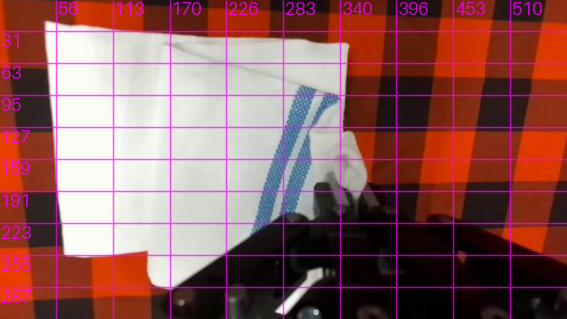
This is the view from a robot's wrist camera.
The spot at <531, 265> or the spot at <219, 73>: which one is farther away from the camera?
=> the spot at <219, 73>
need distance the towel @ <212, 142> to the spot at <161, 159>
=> 36 millimeters
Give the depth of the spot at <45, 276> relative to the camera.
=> 232 millimeters
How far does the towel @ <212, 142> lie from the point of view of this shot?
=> 216 millimeters
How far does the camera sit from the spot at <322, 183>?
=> 166 millimeters
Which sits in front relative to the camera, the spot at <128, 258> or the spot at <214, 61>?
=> the spot at <214, 61>
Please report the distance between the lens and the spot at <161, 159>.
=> 216 millimeters
